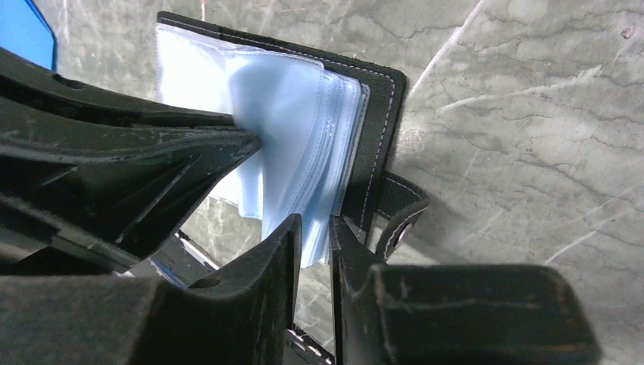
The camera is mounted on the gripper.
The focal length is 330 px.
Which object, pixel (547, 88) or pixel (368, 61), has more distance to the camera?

pixel (368, 61)

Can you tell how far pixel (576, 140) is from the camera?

approximately 9.9 centimeters

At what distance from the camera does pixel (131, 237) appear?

approximately 14.5 centimeters

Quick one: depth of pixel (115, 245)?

approximately 13.1 centimeters

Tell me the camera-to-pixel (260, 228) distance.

approximately 21.2 centimeters

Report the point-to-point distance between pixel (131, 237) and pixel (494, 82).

approximately 15.7 centimeters

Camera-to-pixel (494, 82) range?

approximately 10.7 centimeters

